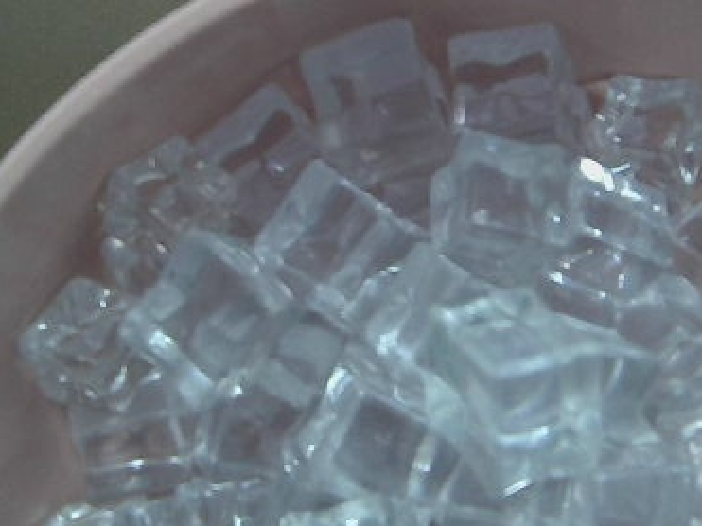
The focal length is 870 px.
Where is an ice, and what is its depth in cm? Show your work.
Position in the image: (498, 193)
Endpoints: (488, 277), (509, 141)
Apparent size = √((509 − 488)² + (277 − 141)²) = 138 px
Actual size ≈ 2.7 cm
Distance = focal length × actual size ÷ apparent size = 870 × 2.7 ÷ 138 = 17.0 cm
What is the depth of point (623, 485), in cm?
17.0
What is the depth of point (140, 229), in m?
0.166
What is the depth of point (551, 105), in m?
0.172
